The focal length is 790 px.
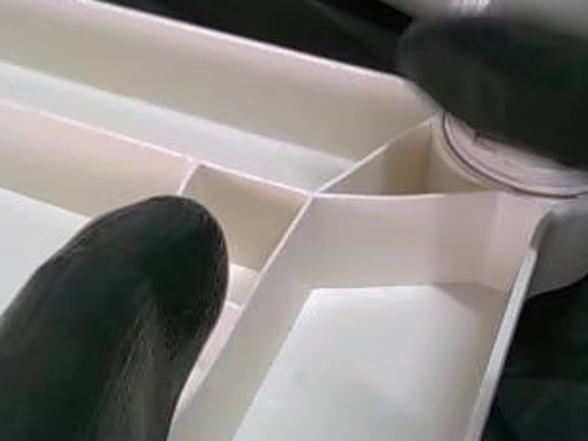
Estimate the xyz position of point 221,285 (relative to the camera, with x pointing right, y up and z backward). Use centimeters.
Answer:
(-0.9, -0.8, -10.1)

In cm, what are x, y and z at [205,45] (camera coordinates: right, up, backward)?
(-2.7, 5.4, -24.3)

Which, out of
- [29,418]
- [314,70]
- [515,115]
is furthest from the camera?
[314,70]

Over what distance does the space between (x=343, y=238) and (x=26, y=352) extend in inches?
5.49

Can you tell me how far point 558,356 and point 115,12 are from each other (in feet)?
0.564

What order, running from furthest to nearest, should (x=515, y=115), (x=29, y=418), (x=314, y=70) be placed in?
(x=314, y=70) > (x=515, y=115) > (x=29, y=418)

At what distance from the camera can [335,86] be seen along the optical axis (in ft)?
0.761

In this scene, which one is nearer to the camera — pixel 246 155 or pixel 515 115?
pixel 515 115

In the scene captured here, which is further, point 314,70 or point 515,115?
point 314,70

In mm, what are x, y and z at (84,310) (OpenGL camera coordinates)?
(-18, -8, -71)

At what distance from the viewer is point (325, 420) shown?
0.598 ft

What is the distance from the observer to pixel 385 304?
0.671ft

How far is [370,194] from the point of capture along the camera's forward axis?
0.215 m

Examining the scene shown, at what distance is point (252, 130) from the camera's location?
0.833 ft

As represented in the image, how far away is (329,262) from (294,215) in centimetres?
2.3

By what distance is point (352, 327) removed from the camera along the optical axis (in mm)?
200

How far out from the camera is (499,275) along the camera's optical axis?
0.204 meters

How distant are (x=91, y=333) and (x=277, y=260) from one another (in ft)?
0.367

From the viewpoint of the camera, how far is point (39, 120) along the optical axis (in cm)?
22.6

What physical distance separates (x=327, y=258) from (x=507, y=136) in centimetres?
5.6

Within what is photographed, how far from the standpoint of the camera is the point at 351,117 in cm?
23.5

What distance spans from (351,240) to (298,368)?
35 mm

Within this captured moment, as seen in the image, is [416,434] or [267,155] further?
[267,155]
